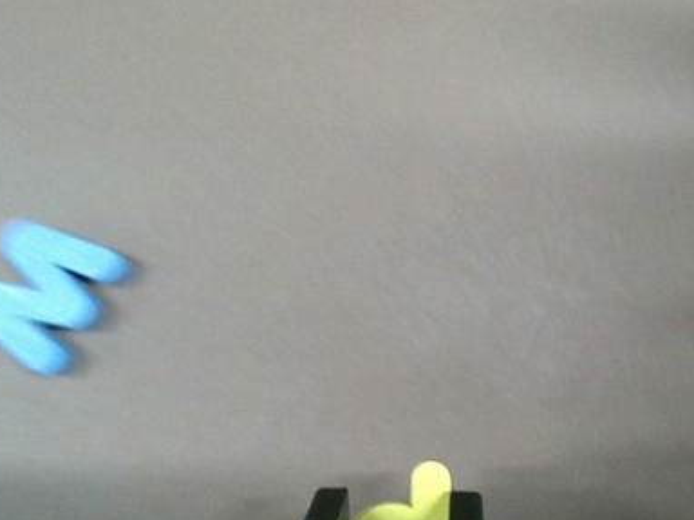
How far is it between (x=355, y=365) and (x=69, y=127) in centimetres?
11.1

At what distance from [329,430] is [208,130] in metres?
0.097

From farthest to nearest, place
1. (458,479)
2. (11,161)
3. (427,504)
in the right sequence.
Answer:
(11,161) → (458,479) → (427,504)

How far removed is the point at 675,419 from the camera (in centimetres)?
19.7

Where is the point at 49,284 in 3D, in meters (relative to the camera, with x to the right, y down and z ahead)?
(-0.081, 0.007, 0.205)

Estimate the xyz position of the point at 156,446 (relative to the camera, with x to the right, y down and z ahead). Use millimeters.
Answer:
(-53, 53, 202)

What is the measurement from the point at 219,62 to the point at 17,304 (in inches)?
3.60

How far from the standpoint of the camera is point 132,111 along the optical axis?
222 mm

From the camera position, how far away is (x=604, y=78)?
218mm

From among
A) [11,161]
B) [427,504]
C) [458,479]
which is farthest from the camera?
[11,161]

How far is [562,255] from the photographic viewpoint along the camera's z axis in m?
0.208

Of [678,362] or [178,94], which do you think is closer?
[678,362]

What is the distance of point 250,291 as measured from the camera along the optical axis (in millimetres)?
210

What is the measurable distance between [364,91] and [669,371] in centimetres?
12.7

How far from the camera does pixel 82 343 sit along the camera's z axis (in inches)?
8.23

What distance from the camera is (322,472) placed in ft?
0.652

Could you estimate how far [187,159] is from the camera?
21.8 centimetres

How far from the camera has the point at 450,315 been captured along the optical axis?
0.676ft

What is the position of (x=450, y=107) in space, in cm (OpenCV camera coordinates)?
(3.3, -4.8, 21.9)

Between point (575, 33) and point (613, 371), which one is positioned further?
point (575, 33)

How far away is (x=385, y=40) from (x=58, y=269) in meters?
0.118

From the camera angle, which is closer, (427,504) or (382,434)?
(427,504)

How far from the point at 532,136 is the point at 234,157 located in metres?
0.092
